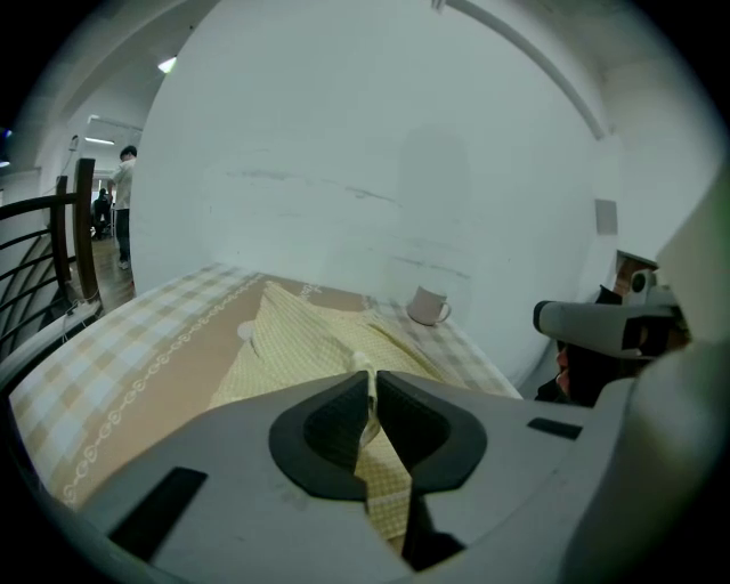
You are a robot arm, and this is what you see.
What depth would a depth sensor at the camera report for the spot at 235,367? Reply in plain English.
That's 7.0 inches.
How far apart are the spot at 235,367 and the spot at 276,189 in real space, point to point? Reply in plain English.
It's about 17.3 inches.
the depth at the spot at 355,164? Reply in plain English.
Looks like 15.6 inches.
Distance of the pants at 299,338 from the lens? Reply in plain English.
Its depth is about 9.7 inches.
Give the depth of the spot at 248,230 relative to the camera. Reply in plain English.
About 16.7 inches.
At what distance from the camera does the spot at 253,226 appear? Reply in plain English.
That's 16.6 inches.
